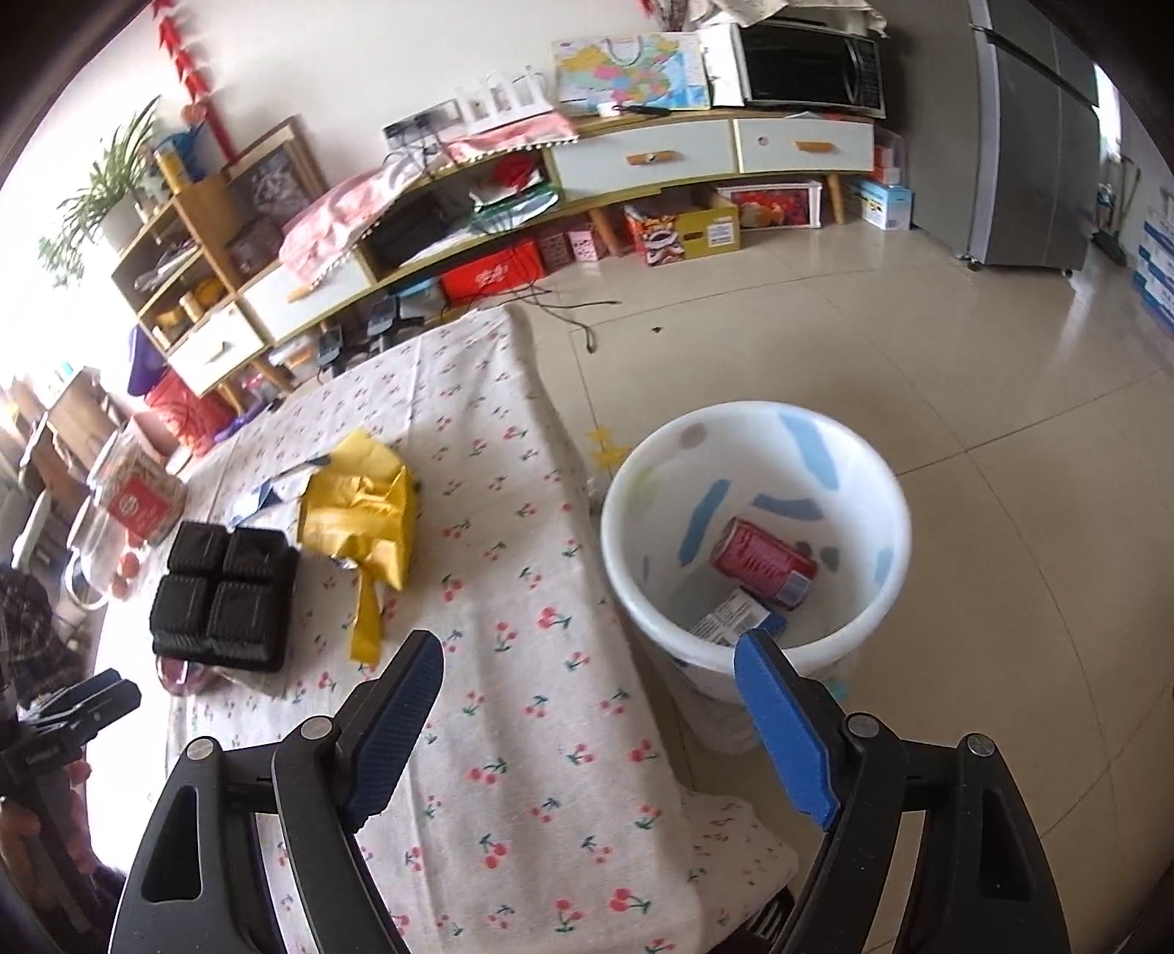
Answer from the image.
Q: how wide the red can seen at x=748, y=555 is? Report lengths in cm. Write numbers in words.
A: five centimetres
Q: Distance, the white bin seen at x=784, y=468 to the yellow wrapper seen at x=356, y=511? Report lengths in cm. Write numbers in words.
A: thirty centimetres
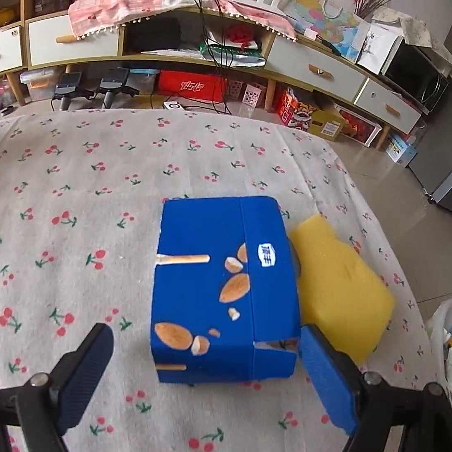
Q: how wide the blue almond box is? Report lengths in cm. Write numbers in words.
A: seven centimetres
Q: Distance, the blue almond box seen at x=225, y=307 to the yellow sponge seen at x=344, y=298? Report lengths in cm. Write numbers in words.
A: seven centimetres
